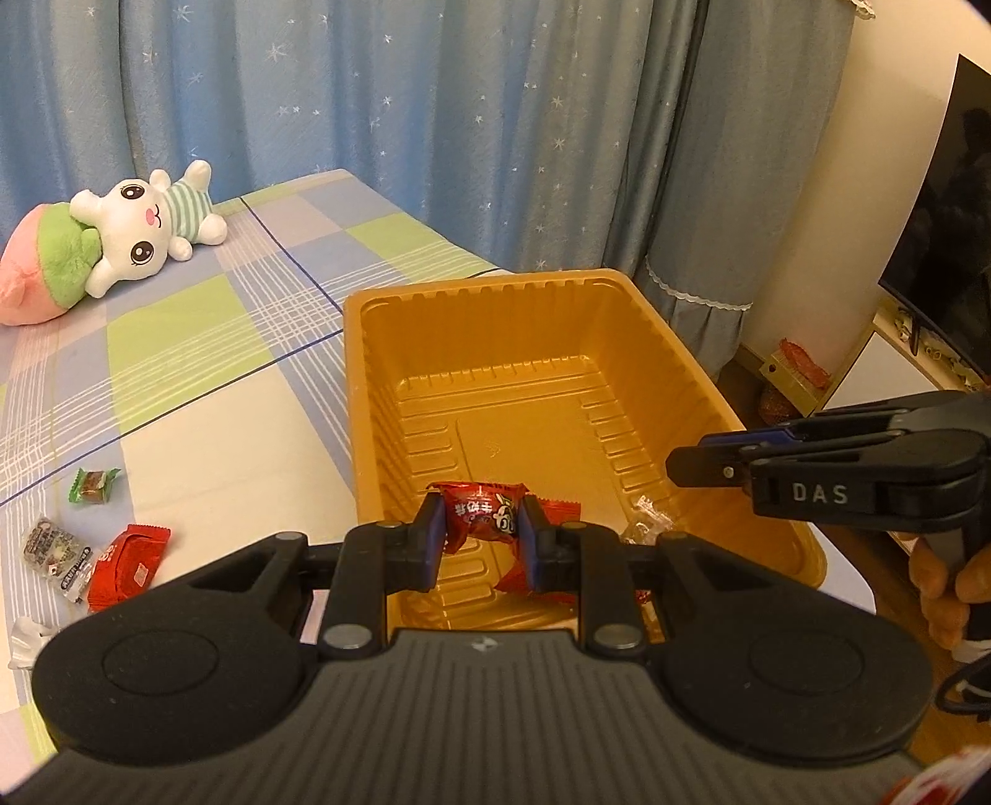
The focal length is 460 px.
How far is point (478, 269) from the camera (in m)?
0.452
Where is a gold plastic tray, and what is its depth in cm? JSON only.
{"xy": [555, 384], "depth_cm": 34.8}
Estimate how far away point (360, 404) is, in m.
0.236
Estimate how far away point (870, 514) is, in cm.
9.7
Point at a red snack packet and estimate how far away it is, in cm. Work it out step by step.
Pixel: (480, 509)
Endpoints: (477, 482), (488, 541)
Size in pixels = sqrt((488 - 477)^2 + (541 - 482)^2) = 60 px
Real size ≈ 1.9 cm
Distance from the camera = focal length * real size / size in pixels = 460 * 1.9 / 60 = 14.6 cm
